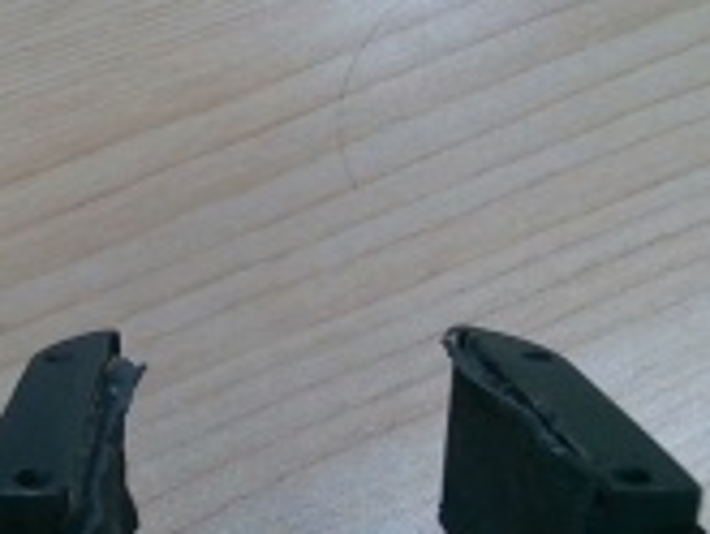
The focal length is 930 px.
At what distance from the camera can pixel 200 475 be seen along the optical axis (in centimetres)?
13.5

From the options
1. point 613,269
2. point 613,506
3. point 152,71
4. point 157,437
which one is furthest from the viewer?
point 152,71

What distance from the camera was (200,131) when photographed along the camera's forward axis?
0.572ft

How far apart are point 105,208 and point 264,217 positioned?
0.094 ft

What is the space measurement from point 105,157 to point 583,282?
0.086m

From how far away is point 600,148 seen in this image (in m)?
0.176

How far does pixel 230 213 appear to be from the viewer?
16.4 cm

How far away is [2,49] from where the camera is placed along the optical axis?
0.185 m

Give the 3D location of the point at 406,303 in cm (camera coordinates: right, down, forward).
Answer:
(0.8, 0.6, 15.5)

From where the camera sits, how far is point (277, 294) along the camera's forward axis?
15.5 centimetres

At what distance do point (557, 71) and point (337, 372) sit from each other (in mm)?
77

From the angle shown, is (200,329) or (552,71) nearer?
(200,329)

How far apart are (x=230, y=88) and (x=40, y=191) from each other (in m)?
0.042

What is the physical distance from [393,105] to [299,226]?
0.108 feet

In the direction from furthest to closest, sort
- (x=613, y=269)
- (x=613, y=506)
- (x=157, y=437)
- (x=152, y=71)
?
(x=152, y=71), (x=613, y=269), (x=157, y=437), (x=613, y=506)

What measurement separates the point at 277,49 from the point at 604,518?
0.134 m

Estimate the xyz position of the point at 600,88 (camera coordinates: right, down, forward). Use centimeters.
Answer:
(4.4, -3.2, 18.5)

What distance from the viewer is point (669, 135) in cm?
17.9

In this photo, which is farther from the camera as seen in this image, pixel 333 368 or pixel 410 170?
pixel 410 170

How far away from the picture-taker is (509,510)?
3.48 inches

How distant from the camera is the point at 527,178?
0.172 meters

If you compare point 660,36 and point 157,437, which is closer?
point 157,437

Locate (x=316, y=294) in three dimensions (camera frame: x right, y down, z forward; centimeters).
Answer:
(-0.7, 0.5, 15.5)
